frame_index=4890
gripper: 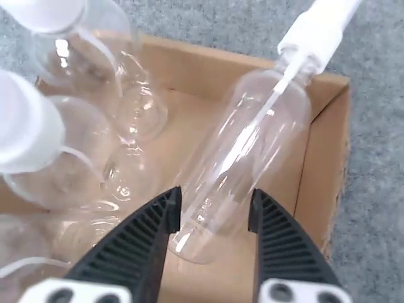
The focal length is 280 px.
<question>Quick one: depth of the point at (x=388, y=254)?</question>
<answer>17.4 centimeters</answer>
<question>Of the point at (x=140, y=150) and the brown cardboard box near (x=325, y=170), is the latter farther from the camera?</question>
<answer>no</answer>
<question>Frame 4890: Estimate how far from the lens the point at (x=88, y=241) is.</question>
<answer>17.5 centimeters</answer>
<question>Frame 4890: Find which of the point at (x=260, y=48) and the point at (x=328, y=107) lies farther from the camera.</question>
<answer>the point at (x=260, y=48)</answer>
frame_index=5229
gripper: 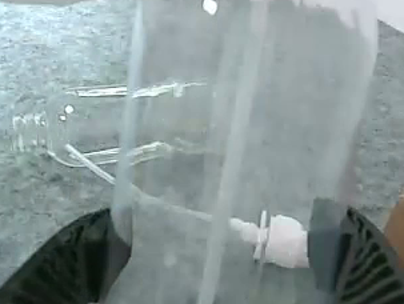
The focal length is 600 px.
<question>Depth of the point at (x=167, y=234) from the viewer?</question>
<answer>11.1 centimeters</answer>
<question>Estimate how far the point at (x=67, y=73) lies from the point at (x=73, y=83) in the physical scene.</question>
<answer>1.3 centimeters</answer>
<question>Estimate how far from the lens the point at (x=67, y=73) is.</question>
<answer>41.3 centimeters</answer>
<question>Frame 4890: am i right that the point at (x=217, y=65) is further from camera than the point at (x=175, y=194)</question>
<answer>yes</answer>
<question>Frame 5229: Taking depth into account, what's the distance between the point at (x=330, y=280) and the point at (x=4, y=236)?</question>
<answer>21.1 centimeters</answer>
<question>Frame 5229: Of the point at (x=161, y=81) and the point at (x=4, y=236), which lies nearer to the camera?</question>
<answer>the point at (x=161, y=81)</answer>
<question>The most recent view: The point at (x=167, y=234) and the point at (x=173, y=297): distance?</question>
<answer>1.2 centimeters</answer>
